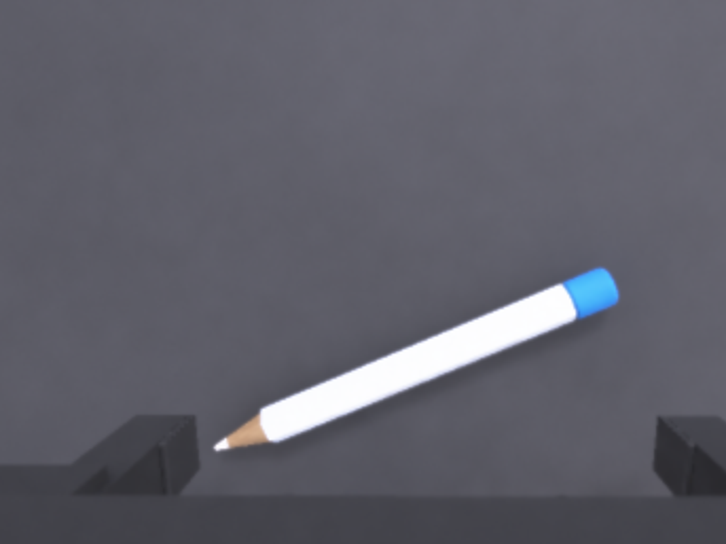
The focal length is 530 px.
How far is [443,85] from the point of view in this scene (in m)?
0.14

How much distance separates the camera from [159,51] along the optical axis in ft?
0.48

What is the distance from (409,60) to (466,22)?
0.02 m

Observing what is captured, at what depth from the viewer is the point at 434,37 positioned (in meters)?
0.14

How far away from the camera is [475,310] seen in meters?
0.14

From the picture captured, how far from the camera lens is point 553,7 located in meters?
0.13

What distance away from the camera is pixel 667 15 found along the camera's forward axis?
0.426 ft

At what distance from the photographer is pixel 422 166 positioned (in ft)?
0.47

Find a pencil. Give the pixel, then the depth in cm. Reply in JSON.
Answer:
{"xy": [430, 358], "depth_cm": 13.8}

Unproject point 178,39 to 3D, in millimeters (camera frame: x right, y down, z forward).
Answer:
(-46, -59, 146)

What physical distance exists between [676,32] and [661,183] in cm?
3.7

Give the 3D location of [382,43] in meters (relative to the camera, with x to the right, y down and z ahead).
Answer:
(0.006, -0.058, 0.140)

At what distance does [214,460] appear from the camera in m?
0.16
